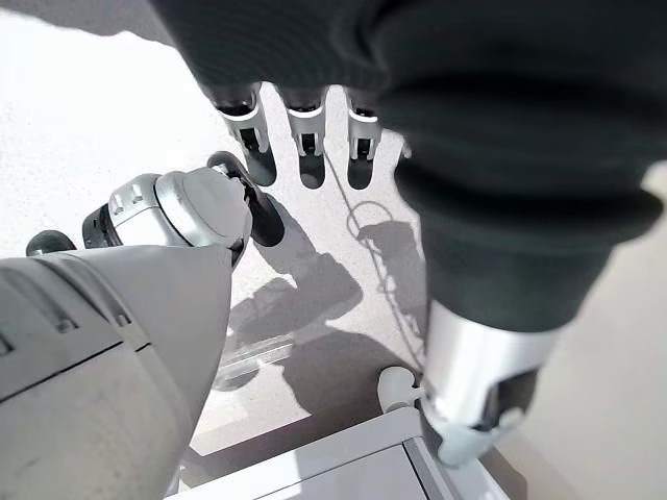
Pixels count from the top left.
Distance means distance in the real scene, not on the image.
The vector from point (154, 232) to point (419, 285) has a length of 592 mm.
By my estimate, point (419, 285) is 727 mm from the camera.
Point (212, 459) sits 791 mm from the camera.
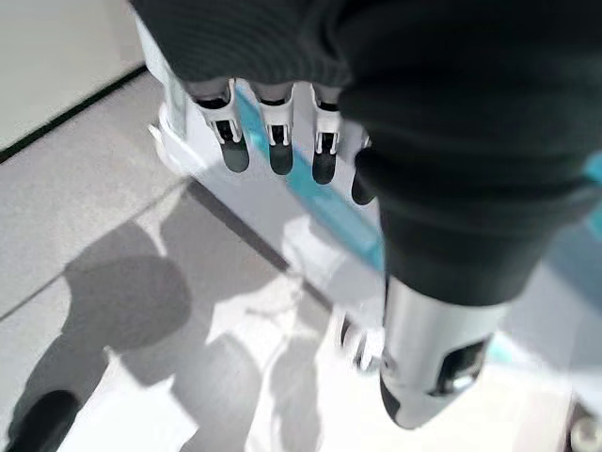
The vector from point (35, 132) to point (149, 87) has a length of 226 mm.
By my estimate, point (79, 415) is 505 mm from the camera.
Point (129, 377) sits 542 mm from the camera.
